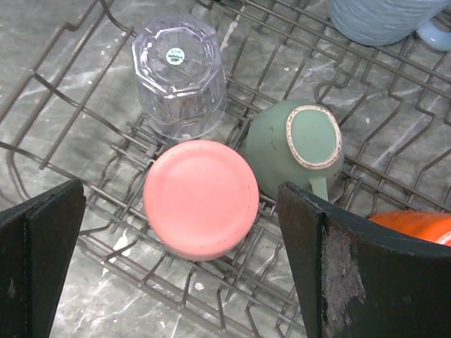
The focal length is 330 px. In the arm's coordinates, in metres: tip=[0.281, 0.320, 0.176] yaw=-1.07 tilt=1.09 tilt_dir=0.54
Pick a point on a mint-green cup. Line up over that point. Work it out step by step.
Mint-green cup: pixel (294, 142)
Spot straight below the gripper: (190, 189)
Offset right in the image ≈ 0.073 m
Offset up in the image ≈ 0.040 m
Image right, in the arm's axes = (cos(yaw), sin(yaw)) = (cos(-1.07), sin(-1.07)) = (0.480, -0.877)
Image up, in the arm's axes = (-sin(yaw), cos(yaw)) = (0.877, 0.480)
Move = offset right × image right + offset up × image up = 0.073 × (0.480, -0.877) + 0.040 × (0.877, 0.480) = (0.070, -0.045) m
New position = tip + move = (0.281, 0.320) + (0.070, -0.045) = (0.351, 0.275) m
Distance to move = √(0.070² + (-0.045)²) = 0.083 m
Lined up to begin with (within 0.02 m)? 0.083 ≥ 0.02, so no
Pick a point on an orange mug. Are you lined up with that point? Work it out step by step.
Orange mug: pixel (432, 227)
Spot straight below the gripper: (190, 189)
Offset right in the image ≈ 0.155 m
Offset up in the image ≈ -0.022 m
Image right, in the arm's axes = (cos(yaw), sin(yaw)) = (cos(-1.07), sin(-1.07)) = (0.480, -0.877)
Image up, in the arm's axes = (-sin(yaw), cos(yaw)) = (0.877, 0.480)
Move = offset right × image right + offset up × image up = 0.155 × (0.480, -0.877) + (-0.022) × (0.877, 0.480) = (0.055, -0.146) m
New position = tip + move = (0.281, 0.320) + (0.055, -0.146) = (0.336, 0.174) m
Distance to move = √(0.055² + (-0.146)²) = 0.156 m
Lined up (within 0.02 m)? 0.156 ≥ 0.02, so no
